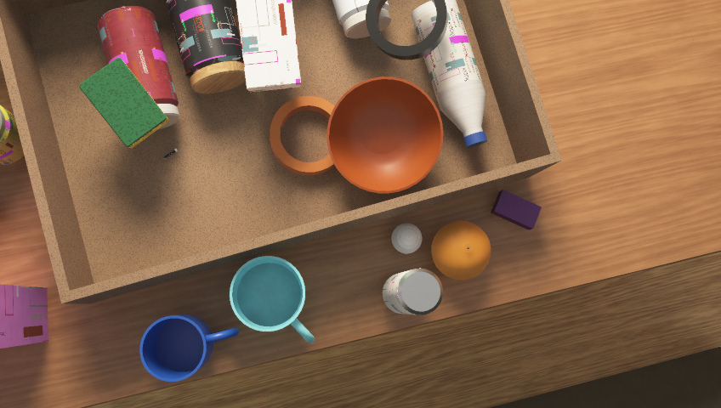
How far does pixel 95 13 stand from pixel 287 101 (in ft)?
0.915

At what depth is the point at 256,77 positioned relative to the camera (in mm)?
841

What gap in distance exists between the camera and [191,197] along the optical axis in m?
0.938

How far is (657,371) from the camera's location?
1.633m

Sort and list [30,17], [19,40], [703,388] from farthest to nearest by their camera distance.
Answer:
1. [703,388]
2. [30,17]
3. [19,40]

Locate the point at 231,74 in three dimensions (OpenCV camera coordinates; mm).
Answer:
(-160, -161, 899)

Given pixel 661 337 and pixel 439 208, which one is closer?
pixel 439 208

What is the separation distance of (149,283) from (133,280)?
68 mm

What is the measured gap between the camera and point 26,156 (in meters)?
0.808

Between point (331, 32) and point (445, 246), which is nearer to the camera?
point (445, 246)

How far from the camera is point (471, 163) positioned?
98.4 cm

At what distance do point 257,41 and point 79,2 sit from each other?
29.0 cm

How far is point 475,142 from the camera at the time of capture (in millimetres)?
941

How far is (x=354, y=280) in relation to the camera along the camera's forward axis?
0.949 m

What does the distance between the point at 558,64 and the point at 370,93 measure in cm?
28.9

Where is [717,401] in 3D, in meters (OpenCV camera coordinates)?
(0.629, 0.349, 1.275)

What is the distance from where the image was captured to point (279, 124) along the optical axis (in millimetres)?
939
